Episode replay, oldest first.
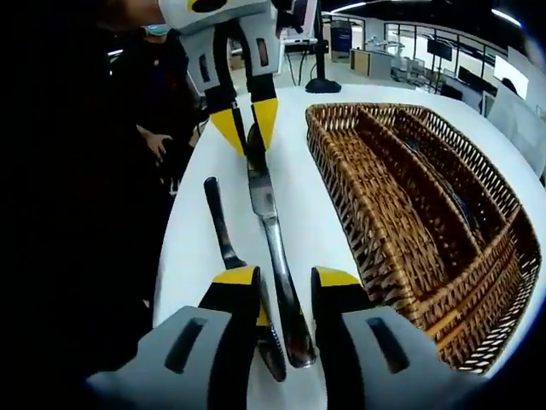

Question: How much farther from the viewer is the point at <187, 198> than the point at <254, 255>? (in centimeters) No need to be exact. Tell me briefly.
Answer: The point at <187, 198> is 6 centimetres farther back.

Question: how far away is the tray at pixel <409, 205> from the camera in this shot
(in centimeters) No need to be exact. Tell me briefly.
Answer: The tray at pixel <409, 205> sits about 15 centimetres away.

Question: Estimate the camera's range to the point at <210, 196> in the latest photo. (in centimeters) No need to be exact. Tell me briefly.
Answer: It's about 20 centimetres away.

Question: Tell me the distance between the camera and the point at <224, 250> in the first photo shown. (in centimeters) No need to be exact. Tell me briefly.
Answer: About 15 centimetres from the camera.

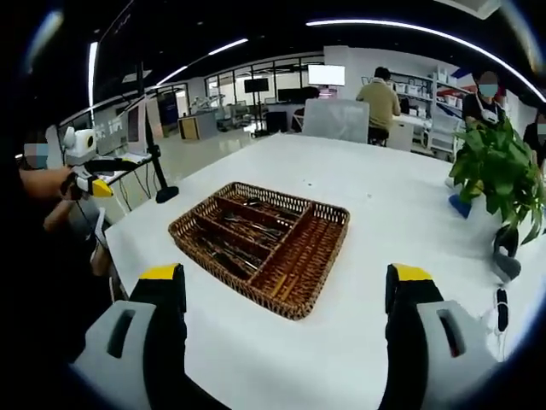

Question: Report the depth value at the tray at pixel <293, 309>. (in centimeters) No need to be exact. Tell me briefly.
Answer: About 21 centimetres.

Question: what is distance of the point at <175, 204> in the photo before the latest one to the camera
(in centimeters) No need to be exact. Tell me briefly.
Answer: Its depth is about 20 centimetres.

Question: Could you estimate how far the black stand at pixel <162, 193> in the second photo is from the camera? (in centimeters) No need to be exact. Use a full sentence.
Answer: The camera is 56 centimetres from the black stand at pixel <162, 193> in the second photo.

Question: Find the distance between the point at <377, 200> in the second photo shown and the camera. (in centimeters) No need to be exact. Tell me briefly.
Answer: That's 49 centimetres.

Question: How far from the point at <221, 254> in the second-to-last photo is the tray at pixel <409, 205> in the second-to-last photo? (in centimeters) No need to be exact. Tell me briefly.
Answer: I'd say 19 centimetres.

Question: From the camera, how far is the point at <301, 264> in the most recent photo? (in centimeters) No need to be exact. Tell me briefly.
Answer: Estimated at 32 centimetres.

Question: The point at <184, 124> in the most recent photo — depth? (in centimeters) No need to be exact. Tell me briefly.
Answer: Estimated at 459 centimetres.

